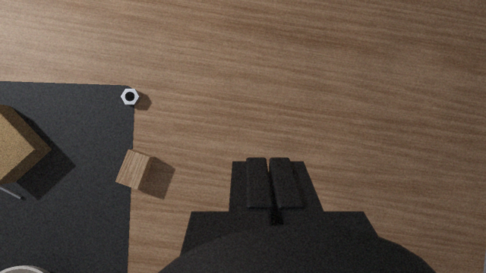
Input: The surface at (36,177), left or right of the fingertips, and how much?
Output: Left 267mm
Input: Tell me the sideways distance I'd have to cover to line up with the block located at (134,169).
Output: Left 140mm
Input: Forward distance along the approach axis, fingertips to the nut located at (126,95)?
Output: Approx. 224mm
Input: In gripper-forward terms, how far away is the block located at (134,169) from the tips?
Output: Approx. 171mm
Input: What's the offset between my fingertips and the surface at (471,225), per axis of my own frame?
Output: Right 293mm, down 187mm, forward 171mm
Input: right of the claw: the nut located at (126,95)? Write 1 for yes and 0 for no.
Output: 0
